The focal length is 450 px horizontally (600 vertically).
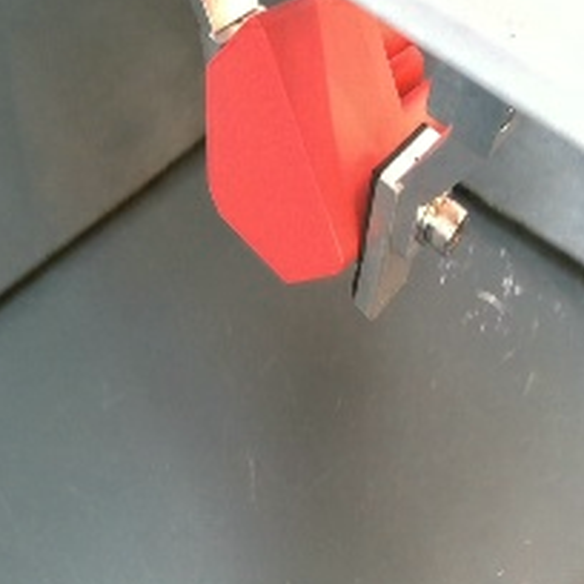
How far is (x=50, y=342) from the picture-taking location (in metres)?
0.209

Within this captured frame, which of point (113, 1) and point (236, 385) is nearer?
point (236, 385)

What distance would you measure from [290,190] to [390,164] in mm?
29

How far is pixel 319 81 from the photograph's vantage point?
0.126m

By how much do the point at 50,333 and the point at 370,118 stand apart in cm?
16.7

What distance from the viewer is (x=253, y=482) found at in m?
0.181

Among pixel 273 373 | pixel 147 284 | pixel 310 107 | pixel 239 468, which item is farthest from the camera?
pixel 147 284

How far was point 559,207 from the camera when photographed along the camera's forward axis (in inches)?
9.54

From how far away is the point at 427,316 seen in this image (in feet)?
0.749

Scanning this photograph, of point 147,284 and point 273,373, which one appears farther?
point 147,284

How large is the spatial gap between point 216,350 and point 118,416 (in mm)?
48

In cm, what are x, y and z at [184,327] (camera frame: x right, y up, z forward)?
(-5.2, -1.3, 21.7)

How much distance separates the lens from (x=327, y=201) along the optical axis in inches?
5.02

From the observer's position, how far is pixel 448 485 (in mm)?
185

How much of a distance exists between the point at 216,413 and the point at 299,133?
0.358 feet

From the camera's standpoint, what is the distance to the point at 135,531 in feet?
0.556

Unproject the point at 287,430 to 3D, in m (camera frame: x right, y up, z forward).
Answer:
(-0.002, -0.045, 0.193)

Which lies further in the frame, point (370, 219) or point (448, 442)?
point (448, 442)

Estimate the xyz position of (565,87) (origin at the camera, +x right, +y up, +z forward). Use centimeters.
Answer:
(3.6, 2.1, 6.1)

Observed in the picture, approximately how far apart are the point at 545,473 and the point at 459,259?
94mm

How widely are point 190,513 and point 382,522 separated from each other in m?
0.076

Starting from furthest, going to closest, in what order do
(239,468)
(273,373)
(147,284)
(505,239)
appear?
(505,239) > (147,284) > (273,373) > (239,468)

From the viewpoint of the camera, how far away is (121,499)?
0.175 m
